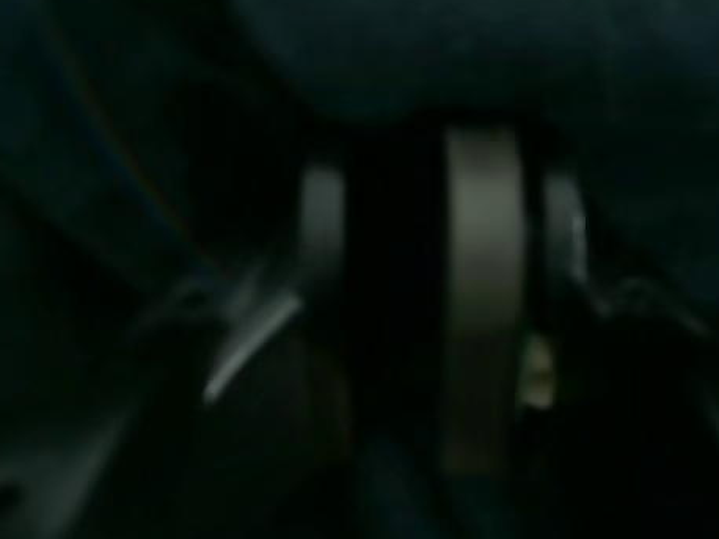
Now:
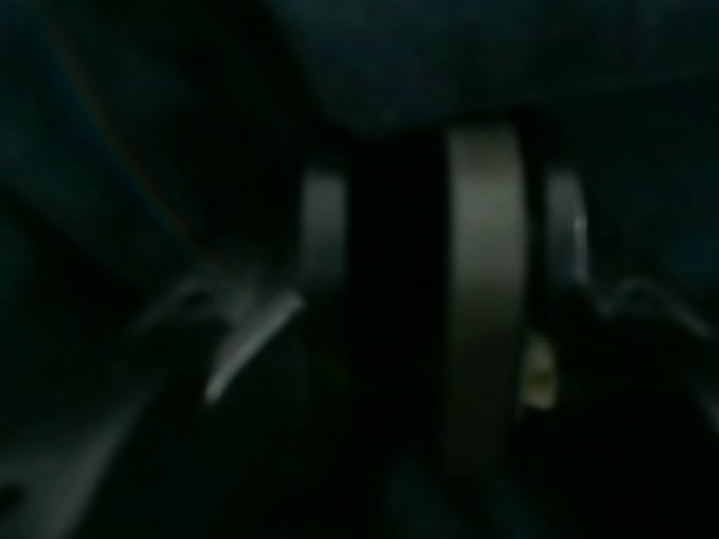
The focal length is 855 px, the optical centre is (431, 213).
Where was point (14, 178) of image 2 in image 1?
moved
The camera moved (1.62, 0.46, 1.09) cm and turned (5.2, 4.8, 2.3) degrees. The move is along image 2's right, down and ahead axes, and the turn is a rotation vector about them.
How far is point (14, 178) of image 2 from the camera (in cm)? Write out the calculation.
Same point in image 1: it moved, so can't triangulate
Depth ~ 9.8 cm
